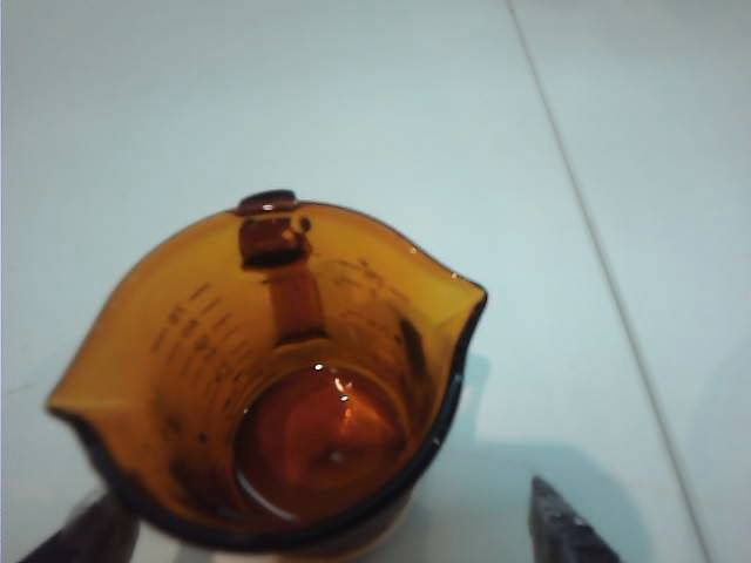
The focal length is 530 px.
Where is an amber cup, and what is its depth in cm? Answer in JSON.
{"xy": [283, 375], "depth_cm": 14.4}
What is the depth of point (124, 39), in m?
0.233
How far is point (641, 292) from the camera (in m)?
0.159
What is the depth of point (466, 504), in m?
0.128
